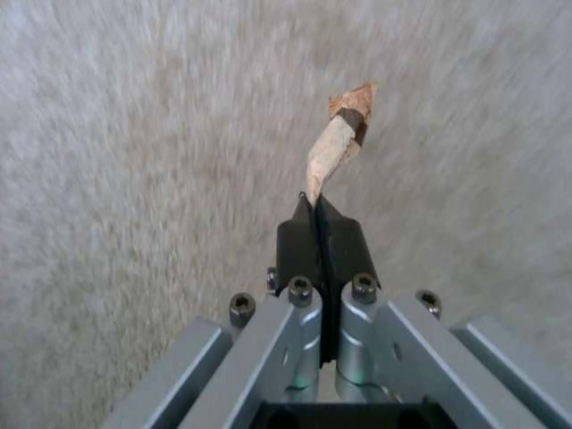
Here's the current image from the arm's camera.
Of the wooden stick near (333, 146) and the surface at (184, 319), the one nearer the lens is the wooden stick near (333, 146).
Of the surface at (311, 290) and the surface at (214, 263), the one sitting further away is the surface at (214, 263).
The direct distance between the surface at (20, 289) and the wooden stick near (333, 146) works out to 8.5 inches.
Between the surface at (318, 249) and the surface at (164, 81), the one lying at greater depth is the surface at (164, 81).
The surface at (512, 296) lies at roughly 5.0 inches from the camera.
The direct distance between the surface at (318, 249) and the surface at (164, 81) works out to 5.7 inches.
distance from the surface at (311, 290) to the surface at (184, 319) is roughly 3.8 inches
